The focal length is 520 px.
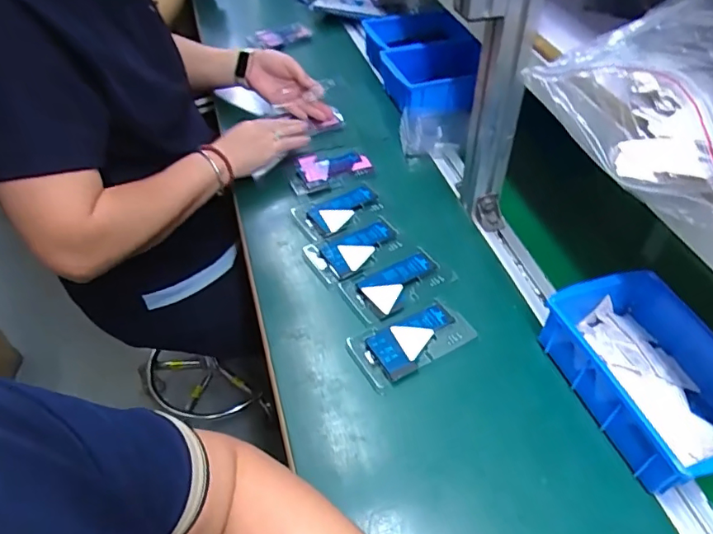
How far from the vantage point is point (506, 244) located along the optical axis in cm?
65.9

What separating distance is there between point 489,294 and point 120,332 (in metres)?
0.597

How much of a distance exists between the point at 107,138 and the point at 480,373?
0.549 meters

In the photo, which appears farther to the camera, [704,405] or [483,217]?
[483,217]

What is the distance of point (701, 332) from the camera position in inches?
19.86

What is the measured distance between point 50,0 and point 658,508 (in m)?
0.781

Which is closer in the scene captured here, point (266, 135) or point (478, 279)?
point (478, 279)

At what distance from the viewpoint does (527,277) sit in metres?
0.624

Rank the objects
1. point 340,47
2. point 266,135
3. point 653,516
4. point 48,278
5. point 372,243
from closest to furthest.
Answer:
point 653,516, point 372,243, point 266,135, point 340,47, point 48,278

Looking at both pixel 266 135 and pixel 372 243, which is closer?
pixel 372 243

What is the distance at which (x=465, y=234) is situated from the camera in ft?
2.229

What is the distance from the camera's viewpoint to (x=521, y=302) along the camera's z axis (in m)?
0.589

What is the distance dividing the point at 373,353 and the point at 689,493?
316 mm

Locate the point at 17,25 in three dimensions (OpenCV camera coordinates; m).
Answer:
(-0.345, -0.245, 0.558)

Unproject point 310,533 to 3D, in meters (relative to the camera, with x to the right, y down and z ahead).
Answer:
(-0.034, 0.197, 0.370)

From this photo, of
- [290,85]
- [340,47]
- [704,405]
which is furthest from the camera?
[340,47]

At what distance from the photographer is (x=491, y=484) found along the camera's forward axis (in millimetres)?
440

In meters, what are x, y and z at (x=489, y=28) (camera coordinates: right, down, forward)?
(0.134, -0.238, 0.529)

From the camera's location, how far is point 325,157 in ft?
2.588

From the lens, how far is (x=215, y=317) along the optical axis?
80.5 centimetres

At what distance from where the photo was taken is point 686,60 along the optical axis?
0.374 metres

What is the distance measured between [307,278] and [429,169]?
0.276m

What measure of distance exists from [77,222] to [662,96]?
1.862 feet
